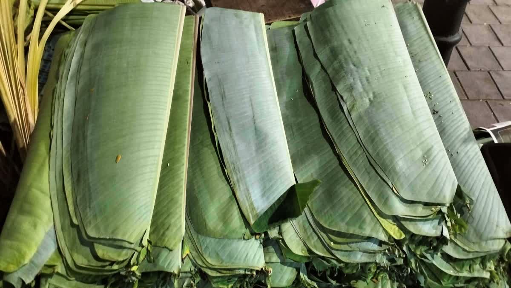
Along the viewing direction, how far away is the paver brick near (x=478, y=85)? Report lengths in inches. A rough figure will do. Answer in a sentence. The distance from the camera to the paver brick near (x=478, y=85) is 75 in.
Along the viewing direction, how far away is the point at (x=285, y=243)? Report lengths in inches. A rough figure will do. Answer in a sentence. The distance from the camera to the point at (x=285, y=243) is 33 in.
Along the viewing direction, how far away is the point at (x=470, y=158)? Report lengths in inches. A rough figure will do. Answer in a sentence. The distance from the camera to the point at (x=470, y=158) is 37 in.
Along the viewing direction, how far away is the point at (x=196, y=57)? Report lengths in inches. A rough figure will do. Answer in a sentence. The distance from the camera to the point at (x=196, y=57) is 39 in.
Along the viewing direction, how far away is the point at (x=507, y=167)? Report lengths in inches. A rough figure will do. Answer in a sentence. The distance from the camera to the point at (x=507, y=167) is 41 in.
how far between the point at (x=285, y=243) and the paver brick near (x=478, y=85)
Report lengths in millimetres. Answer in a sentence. From the point at (x=285, y=243) to the paver brick near (x=478, y=85) it is 1379 mm.
